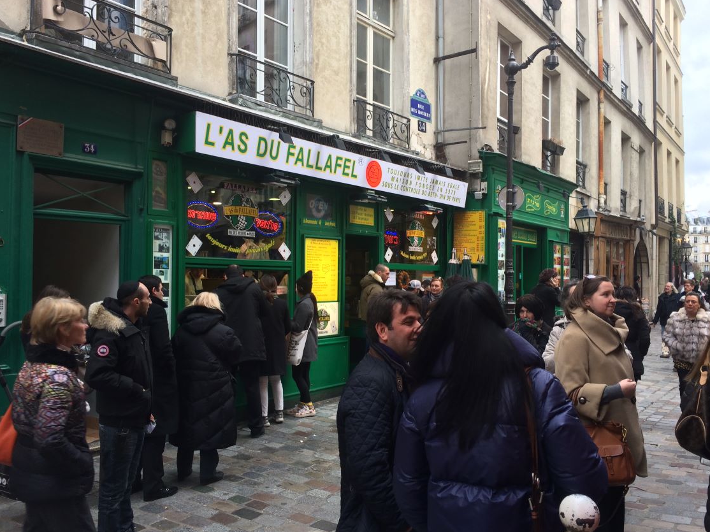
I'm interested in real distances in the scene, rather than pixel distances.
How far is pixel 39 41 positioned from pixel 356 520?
5240 millimetres

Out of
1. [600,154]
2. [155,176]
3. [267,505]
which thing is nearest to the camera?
[267,505]

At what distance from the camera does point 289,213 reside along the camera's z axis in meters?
8.55

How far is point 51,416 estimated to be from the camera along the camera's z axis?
3089 millimetres

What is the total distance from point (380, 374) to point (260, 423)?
16.1 feet

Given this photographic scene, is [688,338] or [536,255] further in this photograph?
[536,255]

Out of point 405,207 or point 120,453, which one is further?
point 405,207

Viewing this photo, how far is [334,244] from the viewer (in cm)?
927

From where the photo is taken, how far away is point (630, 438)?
3580mm

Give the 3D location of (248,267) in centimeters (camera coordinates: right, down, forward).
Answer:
(-135, 2, 801)

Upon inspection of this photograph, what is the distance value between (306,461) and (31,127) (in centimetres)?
404

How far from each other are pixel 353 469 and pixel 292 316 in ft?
20.4

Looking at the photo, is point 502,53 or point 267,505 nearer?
point 267,505

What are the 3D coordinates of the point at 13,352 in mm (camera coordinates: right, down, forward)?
(-3023, 766, 5597)

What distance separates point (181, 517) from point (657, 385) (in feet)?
29.0

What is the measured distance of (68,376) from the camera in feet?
10.6

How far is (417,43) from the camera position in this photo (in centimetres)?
1120

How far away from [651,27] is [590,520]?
26.8 m

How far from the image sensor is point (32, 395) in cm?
311

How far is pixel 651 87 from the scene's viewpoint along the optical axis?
24444mm

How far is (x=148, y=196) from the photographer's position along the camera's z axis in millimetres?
6733

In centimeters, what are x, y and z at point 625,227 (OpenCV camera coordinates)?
(909, -128, 2103)

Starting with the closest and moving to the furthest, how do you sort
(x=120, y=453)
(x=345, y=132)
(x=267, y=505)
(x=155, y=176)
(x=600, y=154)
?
(x=120, y=453)
(x=267, y=505)
(x=155, y=176)
(x=345, y=132)
(x=600, y=154)
